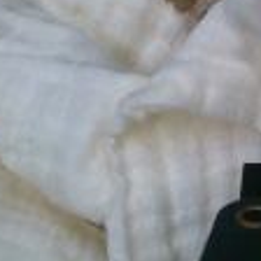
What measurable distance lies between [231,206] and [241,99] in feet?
0.113

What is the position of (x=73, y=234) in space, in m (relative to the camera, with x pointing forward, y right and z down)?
(0.128, -0.012, 0.024)

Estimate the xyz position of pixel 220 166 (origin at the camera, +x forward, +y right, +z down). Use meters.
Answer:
(0.098, 0.017, 0.007)

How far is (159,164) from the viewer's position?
100mm

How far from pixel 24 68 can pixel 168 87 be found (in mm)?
48

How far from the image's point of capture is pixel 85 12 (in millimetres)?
170

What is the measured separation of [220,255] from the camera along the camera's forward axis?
0.206 feet

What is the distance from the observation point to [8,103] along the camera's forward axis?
13.1 cm

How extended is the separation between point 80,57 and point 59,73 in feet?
0.034

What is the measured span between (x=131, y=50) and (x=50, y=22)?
26 mm

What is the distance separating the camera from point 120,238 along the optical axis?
98mm

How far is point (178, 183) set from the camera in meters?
0.098

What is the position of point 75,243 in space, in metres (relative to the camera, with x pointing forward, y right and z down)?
(0.126, -0.011, 0.026)

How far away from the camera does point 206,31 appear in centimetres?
10.8

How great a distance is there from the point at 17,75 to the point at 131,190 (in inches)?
2.00

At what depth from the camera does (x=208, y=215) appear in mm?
96

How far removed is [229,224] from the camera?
68mm
